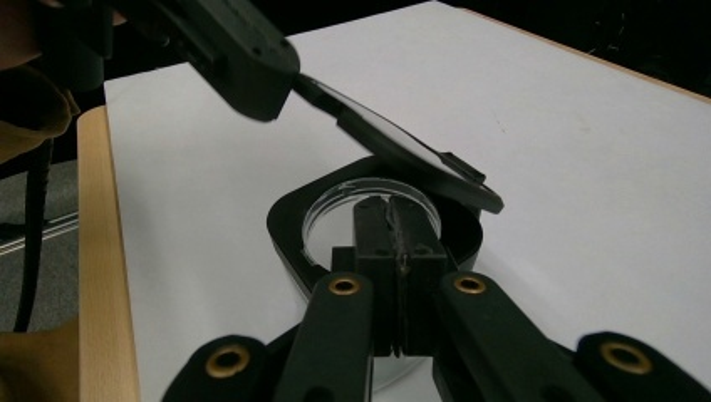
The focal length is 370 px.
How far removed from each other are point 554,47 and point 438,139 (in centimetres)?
24.5

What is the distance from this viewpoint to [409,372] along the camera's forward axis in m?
0.186

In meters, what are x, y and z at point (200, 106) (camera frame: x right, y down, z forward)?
(-0.163, -0.099, 0.383)

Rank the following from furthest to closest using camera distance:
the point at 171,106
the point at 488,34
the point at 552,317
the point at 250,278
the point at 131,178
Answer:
the point at 488,34, the point at 171,106, the point at 131,178, the point at 250,278, the point at 552,317

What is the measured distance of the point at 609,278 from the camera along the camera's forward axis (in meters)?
0.218

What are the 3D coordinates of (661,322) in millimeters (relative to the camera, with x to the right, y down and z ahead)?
(167, 67, 197)

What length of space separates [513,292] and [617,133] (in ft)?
0.672

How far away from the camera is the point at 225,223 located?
264 millimetres

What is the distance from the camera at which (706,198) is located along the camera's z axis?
0.848 feet

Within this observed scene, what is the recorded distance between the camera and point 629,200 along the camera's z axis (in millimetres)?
261

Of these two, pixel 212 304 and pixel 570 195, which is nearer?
pixel 212 304

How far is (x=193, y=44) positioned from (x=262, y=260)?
0.145 meters

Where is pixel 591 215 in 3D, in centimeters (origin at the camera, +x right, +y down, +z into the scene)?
(16.5, 1.0, 25.3)

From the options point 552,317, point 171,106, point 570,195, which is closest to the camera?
point 552,317

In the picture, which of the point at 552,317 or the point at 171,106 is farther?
the point at 171,106

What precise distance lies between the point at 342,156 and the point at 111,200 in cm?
19.1

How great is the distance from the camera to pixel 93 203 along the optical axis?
0.956ft

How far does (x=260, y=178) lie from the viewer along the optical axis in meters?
0.298

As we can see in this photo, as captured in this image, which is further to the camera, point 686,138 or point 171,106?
point 171,106

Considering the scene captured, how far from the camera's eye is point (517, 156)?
0.301 metres

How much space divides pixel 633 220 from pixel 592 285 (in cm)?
7.0

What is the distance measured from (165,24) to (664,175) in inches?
13.52

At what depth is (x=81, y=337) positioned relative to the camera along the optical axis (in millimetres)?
219
